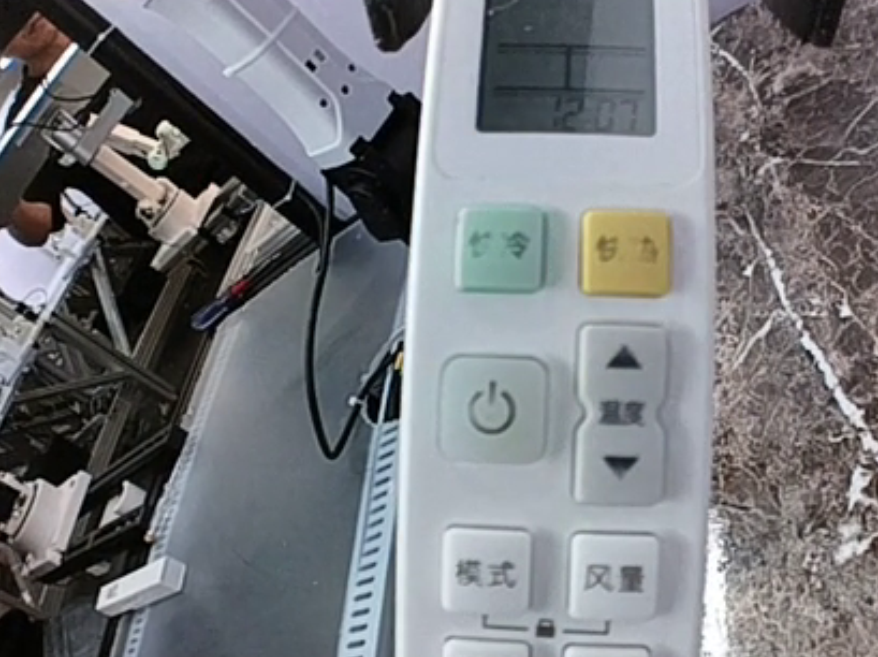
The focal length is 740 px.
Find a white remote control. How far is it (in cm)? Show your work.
Location: (554, 471)
Endpoints: (407, 374), (712, 386)
Apparent size = √((712 - 407)² + (386 - 374)²) = 305 px
Physical size ≈ 3.4 cm
Depth = focal length × physical size / apparent size = 740 × 3.4 / 305 = 8.2 cm
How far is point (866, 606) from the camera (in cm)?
26.5
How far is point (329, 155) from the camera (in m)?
0.477
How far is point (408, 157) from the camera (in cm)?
48.8
